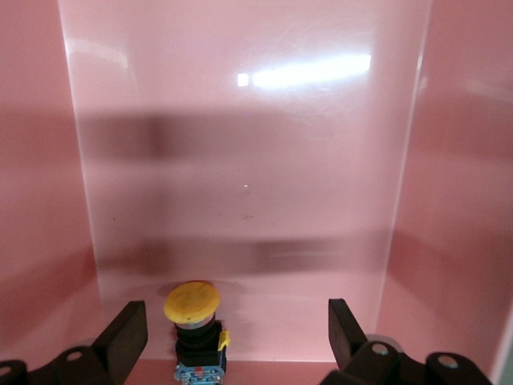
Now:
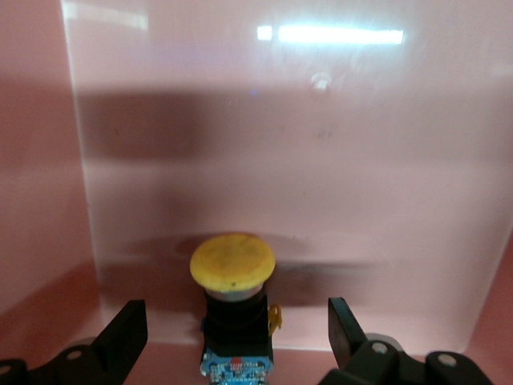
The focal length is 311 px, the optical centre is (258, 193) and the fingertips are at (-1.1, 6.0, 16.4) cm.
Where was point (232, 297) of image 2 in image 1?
[192, 326]
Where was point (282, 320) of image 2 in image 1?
[229, 340]
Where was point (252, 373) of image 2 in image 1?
[210, 377]
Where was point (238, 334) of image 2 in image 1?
[197, 351]
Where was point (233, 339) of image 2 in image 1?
[194, 354]
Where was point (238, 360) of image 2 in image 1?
[199, 369]
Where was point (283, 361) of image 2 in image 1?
[232, 369]
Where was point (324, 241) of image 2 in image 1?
[257, 284]
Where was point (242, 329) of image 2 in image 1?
[200, 347]
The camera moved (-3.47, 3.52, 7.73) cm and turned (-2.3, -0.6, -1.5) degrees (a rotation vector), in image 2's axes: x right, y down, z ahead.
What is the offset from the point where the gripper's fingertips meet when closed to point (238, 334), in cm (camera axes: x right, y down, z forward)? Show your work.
In image 1: (197, 351)
Lens distortion: small
With the camera's turn undone = (197, 351) rotated by (2.3, 0.6, 1.5) degrees = (198, 334)
Shift in x = 198 - 238 = -40 px
Pixels from centre = 198 - 258 = -60 px
Depth = (focal length × move right - pixels from centre × move ahead) / shift = (311 × (-3.47) - (-60) × 7.73) / (-40) = (-1079.17 - (-463.8)) / (-40) = -615.37 / (-40) = 15.4 cm
Right of the camera = (x - centre x) × depth / focal length = (238 - 258) × 15.4 / 311 = -1.0 cm
Down from the camera = (y - centre y) × depth / focal length = (334 - 193) × 15.4 / 311 = 7.0 cm
From the fingertips = (right, down, depth) - fingertips = (-1.0, 7.0, 15.4) - (-1.1, 6.0, 16.4) = (0.1, 1.0, -1.0) cm
Would the fingertips close on that exact spot? yes
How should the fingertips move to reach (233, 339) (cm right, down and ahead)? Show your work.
In image 1: (194, 354)
Lens distortion: small
With the camera's turn undone = (194, 354) rotated by (2.3, 0.6, 1.5) degrees = (195, 337)
Shift in x = 195 - 233 = -38 px
Pixels from centre = 195 - 258 = -63 px
Depth = (focal length × move right - pixels from centre × move ahead) / shift = (311 × (-3.47) - (-63) × 7.73) / (-38) = (-1079.17 - (-486.99)) / (-38) = -592.18 / (-38) = 15.6 cm
Right of the camera = (x - centre x) × depth / focal length = (233 - 258) × 15.6 / 311 = -1.3 cm
Down from the camera = (y - centre y) × depth / focal length = (339 - 193) × 15.6 / 311 = 7.3 cm
From the fingertips = (right, down, depth) - fingertips = (-1.3, 7.3, 15.6) - (-1.1, 6.0, 16.4) = (-0.2, 1.3, -0.8) cm
Would the fingertips close on that exact spot? maybe
